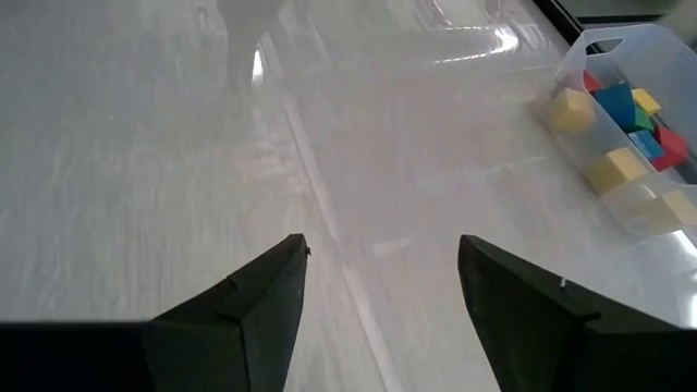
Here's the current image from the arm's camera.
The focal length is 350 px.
With respect to the fingers, the blue block seen at [645, 142] is located on the right.
The distance between the lens and the blue block seen at [645, 142] is 34 cm.
